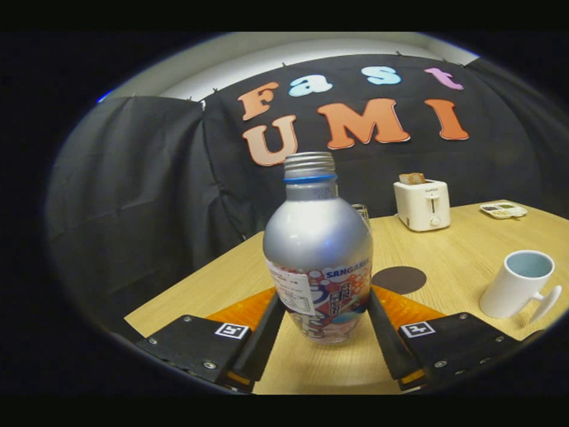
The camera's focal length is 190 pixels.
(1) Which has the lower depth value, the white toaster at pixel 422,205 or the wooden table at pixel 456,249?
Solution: Closer: the wooden table
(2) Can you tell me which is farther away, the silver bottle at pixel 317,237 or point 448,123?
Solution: Probably point 448,123.
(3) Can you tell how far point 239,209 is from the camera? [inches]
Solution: I'd say 51.5 in.
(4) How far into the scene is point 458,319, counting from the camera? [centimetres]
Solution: 5.0 cm from the camera.
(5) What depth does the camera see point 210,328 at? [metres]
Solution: Roughly 0.074 m from the viewpoint.
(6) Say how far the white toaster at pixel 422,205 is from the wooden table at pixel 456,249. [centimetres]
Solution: Best guess: 17.9 cm.
